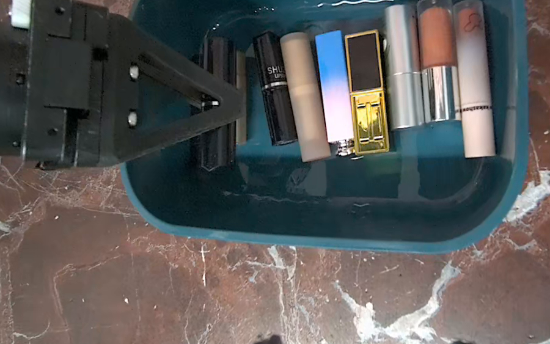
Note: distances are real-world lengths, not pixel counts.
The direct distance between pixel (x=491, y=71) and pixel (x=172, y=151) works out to 23 cm.
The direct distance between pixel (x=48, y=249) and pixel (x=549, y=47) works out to 43 cm.
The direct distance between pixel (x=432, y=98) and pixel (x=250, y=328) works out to 20 cm.
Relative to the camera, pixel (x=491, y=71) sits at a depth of 23 cm.
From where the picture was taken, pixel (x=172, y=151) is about 32 cm away.
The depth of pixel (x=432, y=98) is 24 cm.
